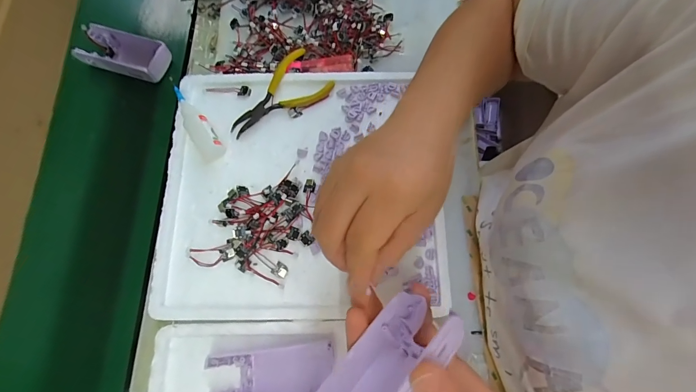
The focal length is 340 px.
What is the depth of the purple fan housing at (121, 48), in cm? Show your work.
Opposite edges: (72, 49), (165, 74)
Physical size parallel to the image plane ~ 11.6 cm
Size in the image = sqrt((165 - 72)**2 + (74 - 49)**2) = 96 px
Distance from the camera = focal length * physical size / size in the image = 340 * 11.6 / 96 = 41.1 cm
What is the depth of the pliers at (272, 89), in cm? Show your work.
Opposite edges: (231, 131), (335, 83)
Physical size parallel to the image plane ~ 12.3 cm
Size in the image = sqrt((335 - 231)**2 + (131 - 83)**2) = 115 px
Distance from the camera = focal length * physical size / size in the image = 340 * 12.3 / 115 = 36.4 cm
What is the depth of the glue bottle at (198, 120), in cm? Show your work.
Opposite edges: (174, 86), (221, 156)
Physical size parallel to the image plane ~ 8.9 cm
Size in the image = sqrt((221 - 174)**2 + (156 - 86)**2) = 84 px
Distance from the camera = focal length * physical size / size in the image = 340 * 8.9 / 84 = 36.0 cm
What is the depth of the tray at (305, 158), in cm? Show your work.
Opposite edges: (159, 222), (445, 222)
Physical size parallel to the image plane ~ 28.3 cm
Size in the image = 445 - 159 = 286 px
Distance from the camera = focal length * physical size / size in the image = 340 * 28.3 / 286 = 33.6 cm
